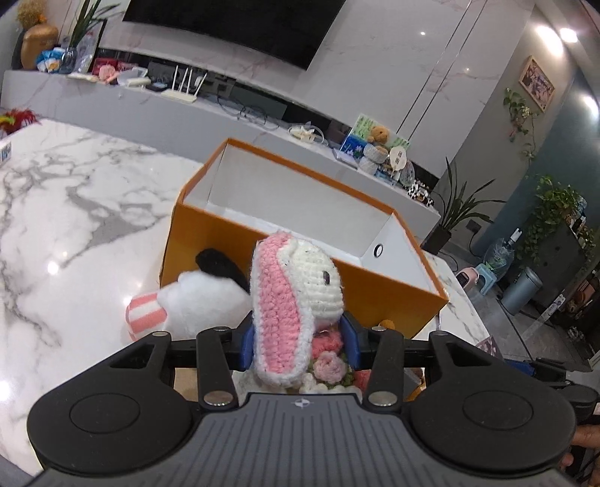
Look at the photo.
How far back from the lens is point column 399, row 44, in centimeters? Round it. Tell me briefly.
Close to 127 cm.
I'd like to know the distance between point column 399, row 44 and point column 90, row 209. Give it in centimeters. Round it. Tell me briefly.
About 177 cm.
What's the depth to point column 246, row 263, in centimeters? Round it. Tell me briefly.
About 24 cm from the camera.
